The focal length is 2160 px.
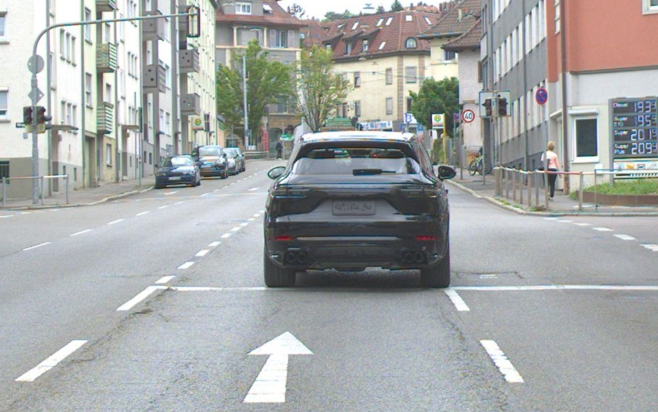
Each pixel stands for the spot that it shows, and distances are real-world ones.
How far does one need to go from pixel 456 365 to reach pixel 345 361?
0.81m

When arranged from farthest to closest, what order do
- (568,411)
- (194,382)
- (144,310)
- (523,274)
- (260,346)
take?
(523,274) → (144,310) → (260,346) → (194,382) → (568,411)

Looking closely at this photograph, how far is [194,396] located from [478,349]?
12.1 feet

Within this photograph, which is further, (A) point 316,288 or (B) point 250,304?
(A) point 316,288

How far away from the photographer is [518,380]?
1414 centimetres

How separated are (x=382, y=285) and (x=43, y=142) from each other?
166ft

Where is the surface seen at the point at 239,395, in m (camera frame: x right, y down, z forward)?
(-0.55, 1.15, 13.23)

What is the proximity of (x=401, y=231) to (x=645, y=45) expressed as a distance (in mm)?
42601

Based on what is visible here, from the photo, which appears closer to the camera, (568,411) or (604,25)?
(568,411)

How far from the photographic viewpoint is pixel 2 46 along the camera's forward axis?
240 ft

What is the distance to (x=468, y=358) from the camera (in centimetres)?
1561

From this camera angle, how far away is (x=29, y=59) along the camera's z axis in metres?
73.1

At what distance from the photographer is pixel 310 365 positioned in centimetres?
1506

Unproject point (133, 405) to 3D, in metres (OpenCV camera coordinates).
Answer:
(-1.16, 1.17, 12.80)

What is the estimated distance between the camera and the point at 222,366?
1504 centimetres

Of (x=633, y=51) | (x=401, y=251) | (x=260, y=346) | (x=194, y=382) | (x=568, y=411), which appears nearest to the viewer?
(x=568, y=411)

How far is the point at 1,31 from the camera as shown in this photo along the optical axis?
73.2m

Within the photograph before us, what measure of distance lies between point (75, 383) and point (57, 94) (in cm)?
5552

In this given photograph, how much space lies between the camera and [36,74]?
7313 centimetres

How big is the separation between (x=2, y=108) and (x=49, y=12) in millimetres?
3557

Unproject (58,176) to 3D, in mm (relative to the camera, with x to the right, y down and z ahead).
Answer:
(-8612, -924, 68756)

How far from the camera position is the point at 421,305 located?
67.8 feet

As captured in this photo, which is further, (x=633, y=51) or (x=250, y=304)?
(x=633, y=51)
